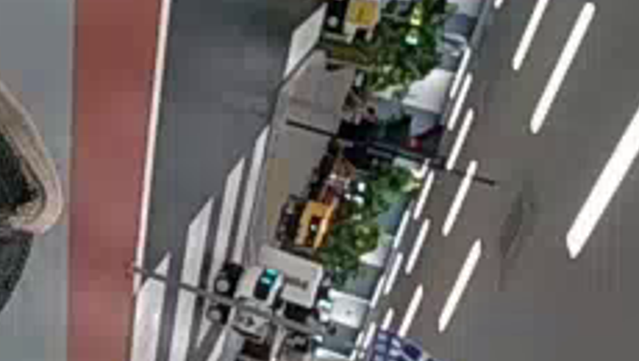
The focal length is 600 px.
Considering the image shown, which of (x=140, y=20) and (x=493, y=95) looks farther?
(x=493, y=95)

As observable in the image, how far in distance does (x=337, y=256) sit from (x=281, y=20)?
19.718ft

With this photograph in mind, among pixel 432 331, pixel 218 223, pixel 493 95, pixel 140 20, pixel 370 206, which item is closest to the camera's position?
pixel 140 20

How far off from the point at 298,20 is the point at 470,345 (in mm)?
3913

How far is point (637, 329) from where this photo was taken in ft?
10.42

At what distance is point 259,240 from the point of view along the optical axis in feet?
28.33

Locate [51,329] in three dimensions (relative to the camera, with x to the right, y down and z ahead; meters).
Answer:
(-1.292, 0.716, 2.717)

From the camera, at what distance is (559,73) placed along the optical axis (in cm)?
626.3

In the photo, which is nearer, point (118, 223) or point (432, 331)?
point (118, 223)

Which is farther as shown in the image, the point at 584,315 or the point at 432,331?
the point at 432,331

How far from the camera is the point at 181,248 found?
4748 millimetres

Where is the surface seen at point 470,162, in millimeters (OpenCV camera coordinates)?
(2249, -256, 9587)

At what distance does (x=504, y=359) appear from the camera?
16.380 feet

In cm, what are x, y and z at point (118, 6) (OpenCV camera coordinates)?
(-86.5, -74.6, 253.5)

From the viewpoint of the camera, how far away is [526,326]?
15.717 feet

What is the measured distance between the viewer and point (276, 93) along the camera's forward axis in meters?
6.91

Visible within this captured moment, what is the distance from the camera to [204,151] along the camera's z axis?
460.1cm

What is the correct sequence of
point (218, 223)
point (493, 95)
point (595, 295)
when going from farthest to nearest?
1. point (493, 95)
2. point (218, 223)
3. point (595, 295)

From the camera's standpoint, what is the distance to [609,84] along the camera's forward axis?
479.9 cm

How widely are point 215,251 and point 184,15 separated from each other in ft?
10.47

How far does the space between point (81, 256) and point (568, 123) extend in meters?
4.33

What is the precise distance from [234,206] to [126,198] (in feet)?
10.14

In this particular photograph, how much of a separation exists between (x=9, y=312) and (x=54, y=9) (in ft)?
4.00
